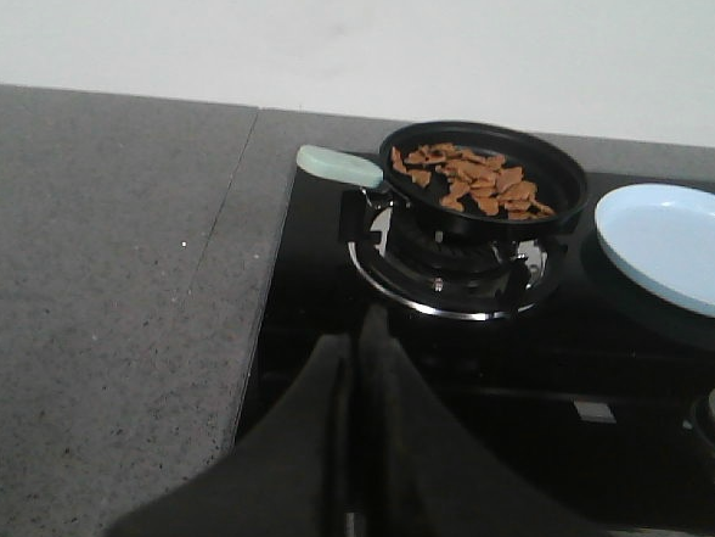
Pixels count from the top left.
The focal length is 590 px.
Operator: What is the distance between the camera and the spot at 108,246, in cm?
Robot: 49.6 cm
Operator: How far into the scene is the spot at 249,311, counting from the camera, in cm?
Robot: 44.8 cm
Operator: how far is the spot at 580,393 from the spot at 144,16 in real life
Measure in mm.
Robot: 595 mm
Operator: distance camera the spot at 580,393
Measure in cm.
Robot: 40.5 cm
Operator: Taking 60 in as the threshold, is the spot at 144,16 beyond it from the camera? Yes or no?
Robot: no
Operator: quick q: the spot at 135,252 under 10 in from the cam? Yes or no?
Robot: no
